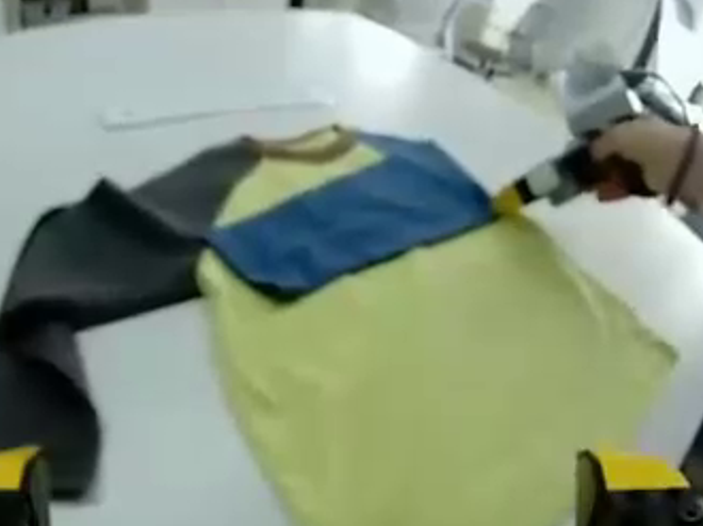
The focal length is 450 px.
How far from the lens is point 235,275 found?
30.4 cm

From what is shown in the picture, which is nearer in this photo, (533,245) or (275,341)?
(275,341)

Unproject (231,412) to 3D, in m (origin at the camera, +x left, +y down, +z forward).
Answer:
(0.064, 0.081, 0.229)

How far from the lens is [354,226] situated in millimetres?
371

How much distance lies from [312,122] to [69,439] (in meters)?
0.439

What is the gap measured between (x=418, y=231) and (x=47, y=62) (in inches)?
25.34

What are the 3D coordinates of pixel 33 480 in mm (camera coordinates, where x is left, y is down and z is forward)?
(71, 50, 75)

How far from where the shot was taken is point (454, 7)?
2352mm

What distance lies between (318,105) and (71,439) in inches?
19.59

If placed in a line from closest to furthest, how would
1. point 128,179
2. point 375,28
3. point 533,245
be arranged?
point 128,179, point 533,245, point 375,28

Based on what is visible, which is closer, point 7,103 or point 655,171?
point 655,171

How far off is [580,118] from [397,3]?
2483 millimetres

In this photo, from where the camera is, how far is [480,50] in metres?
3.271

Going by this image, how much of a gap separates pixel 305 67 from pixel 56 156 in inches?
17.24

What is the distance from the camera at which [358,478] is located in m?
0.216

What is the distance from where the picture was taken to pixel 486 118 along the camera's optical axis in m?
0.684

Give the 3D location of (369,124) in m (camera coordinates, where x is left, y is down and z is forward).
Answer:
(-0.025, -0.174, 0.554)

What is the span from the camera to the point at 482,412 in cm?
26.3

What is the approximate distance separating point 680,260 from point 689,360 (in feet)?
0.690

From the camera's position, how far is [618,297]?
39.3cm

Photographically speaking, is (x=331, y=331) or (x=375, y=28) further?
(x=375, y=28)

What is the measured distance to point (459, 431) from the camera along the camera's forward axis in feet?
0.821

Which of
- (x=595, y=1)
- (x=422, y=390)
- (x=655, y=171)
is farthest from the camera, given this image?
(x=595, y=1)
